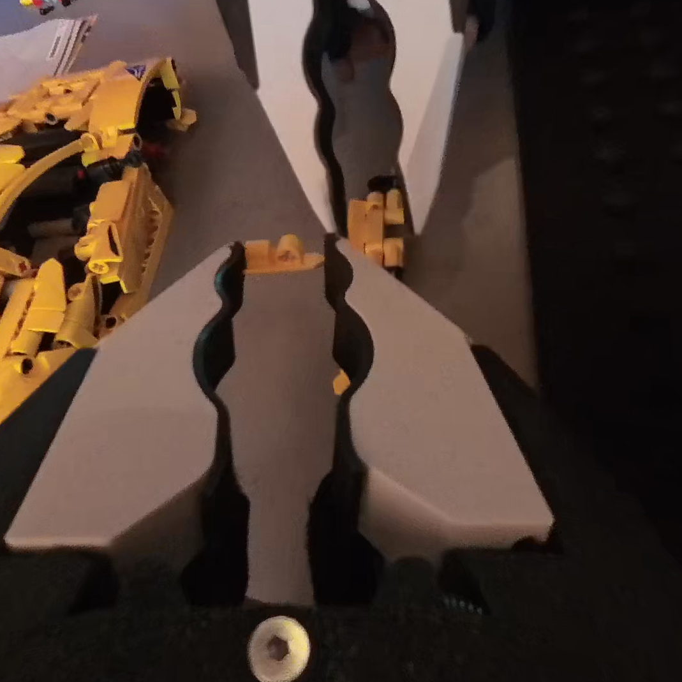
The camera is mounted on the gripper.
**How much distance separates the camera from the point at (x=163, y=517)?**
6.6 cm

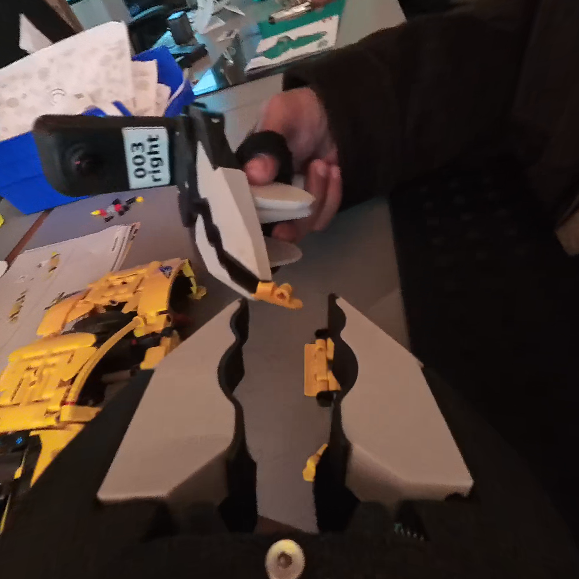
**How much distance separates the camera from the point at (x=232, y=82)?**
70.1 cm

